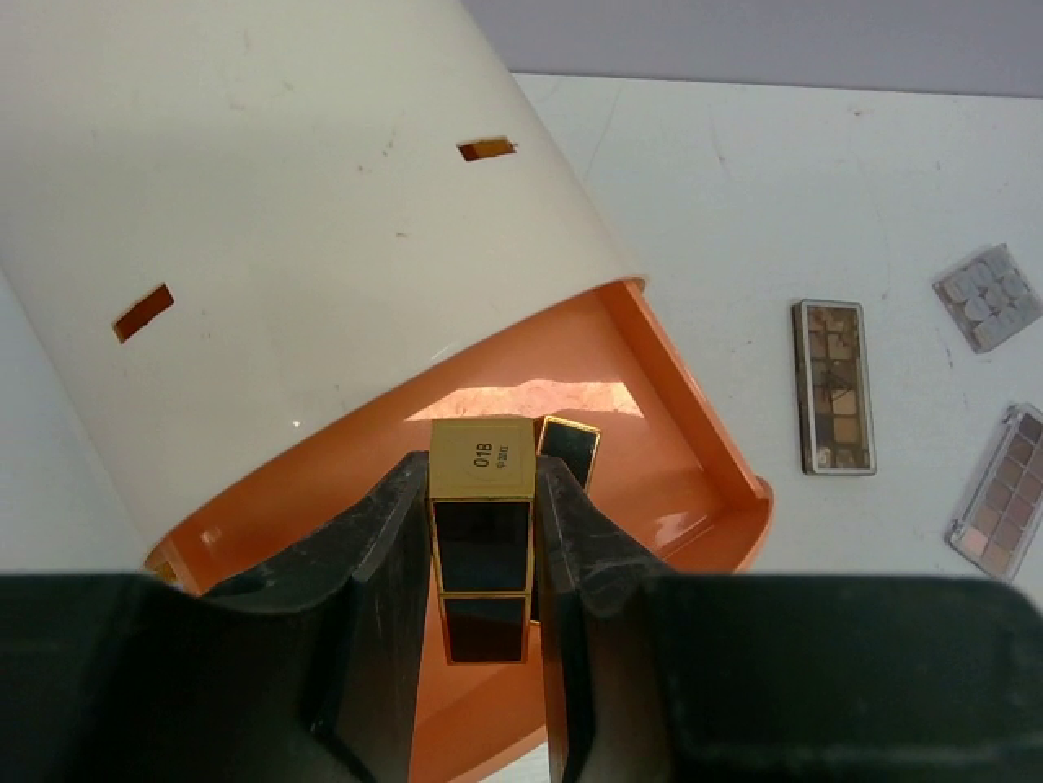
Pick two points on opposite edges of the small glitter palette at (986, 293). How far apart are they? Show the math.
True span: about 6.8 cm
Edge pixels: (966, 262), (1013, 335)
Span in pixels = sqrt((1013 - 966)^2 + (335 - 262)^2) = 87 px
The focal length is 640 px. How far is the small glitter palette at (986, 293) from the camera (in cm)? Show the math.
Depth = focal length * true span / span in pixels = 640 * 6.8 / 87 = 50.0 cm
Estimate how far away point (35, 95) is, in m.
0.192
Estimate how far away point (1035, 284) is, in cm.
51.6
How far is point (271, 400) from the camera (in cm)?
17.2
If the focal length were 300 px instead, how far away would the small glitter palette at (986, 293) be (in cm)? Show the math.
Depth = focal length * true span / span in pixels = 300 * 6.8 / 87 = 23.4 cm
